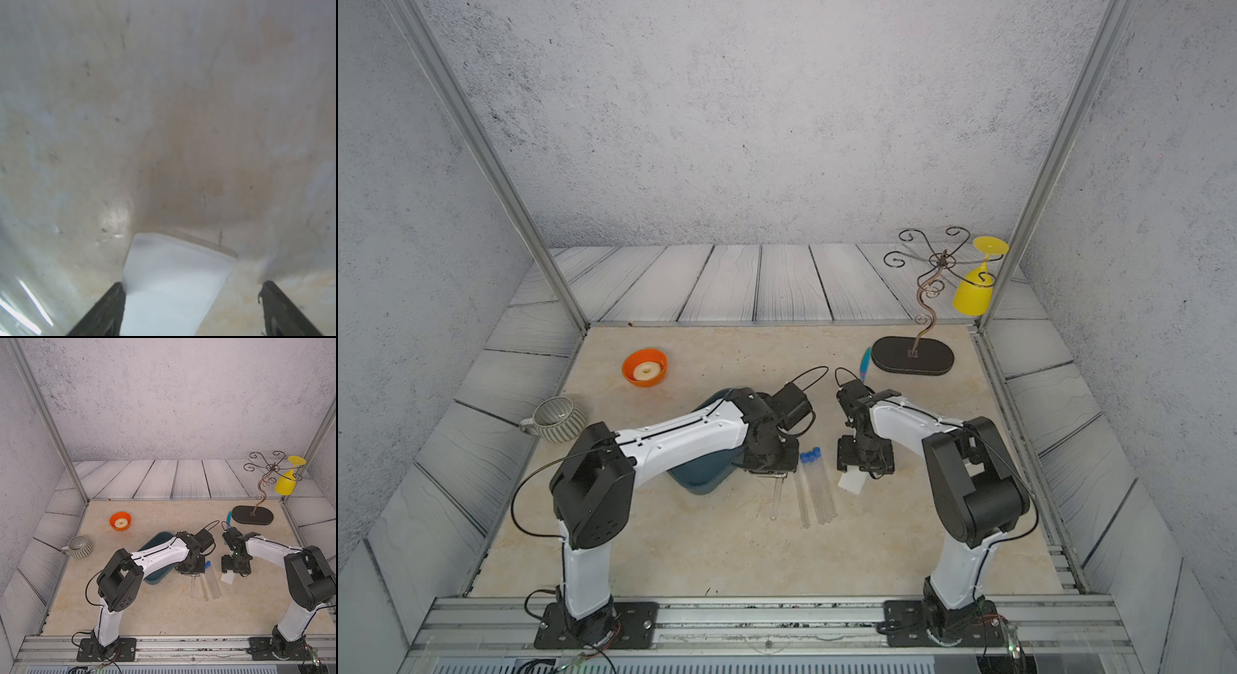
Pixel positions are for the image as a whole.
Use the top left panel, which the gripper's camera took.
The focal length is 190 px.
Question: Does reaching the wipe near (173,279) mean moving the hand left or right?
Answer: left

